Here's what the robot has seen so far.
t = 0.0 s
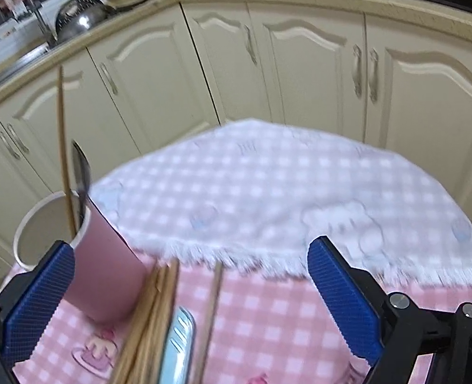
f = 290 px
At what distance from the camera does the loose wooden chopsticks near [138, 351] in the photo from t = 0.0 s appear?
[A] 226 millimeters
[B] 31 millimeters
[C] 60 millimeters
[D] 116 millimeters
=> [A]
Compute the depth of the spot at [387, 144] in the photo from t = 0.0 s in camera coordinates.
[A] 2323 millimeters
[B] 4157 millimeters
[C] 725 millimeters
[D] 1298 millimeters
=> [C]
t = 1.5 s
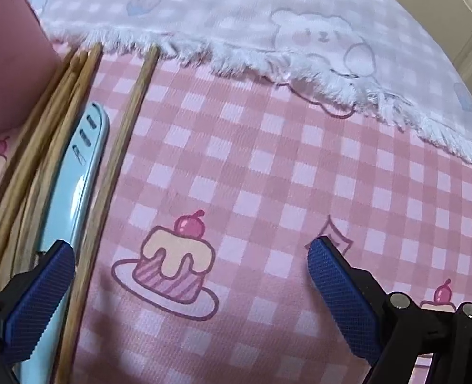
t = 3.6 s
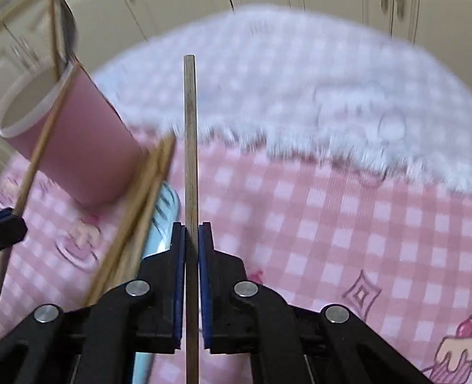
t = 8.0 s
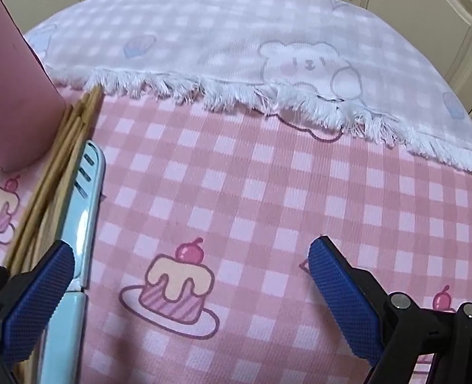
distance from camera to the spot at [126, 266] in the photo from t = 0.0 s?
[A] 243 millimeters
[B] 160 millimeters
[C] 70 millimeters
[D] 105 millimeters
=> [A]
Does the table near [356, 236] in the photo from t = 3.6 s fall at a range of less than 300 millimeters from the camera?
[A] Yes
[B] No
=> [A]
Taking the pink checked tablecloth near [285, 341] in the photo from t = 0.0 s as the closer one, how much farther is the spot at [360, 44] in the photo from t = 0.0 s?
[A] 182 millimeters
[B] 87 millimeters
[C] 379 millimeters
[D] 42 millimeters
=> [C]
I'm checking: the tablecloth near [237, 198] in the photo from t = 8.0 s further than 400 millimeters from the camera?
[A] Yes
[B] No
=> [B]
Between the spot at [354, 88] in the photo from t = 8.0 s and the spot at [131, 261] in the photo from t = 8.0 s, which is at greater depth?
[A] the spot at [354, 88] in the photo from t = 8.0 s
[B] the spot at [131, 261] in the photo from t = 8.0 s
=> [A]
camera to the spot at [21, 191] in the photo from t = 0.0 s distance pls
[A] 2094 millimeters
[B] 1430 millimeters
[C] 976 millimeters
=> [C]
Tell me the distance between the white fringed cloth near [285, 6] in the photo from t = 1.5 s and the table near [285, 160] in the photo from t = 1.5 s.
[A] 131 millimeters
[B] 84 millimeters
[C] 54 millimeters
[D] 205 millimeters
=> [A]
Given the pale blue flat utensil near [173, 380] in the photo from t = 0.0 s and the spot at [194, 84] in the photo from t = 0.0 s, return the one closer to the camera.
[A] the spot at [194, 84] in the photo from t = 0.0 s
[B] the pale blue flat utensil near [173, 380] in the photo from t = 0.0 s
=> [B]
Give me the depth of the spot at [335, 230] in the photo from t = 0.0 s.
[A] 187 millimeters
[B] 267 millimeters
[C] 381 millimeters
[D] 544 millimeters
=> [B]
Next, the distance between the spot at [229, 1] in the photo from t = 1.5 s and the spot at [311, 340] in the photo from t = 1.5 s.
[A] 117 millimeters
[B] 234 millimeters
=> [B]
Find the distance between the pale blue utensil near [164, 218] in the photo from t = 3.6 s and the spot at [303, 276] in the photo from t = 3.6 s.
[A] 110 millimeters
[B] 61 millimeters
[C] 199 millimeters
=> [A]
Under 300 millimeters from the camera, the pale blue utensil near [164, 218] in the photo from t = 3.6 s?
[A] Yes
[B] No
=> [A]
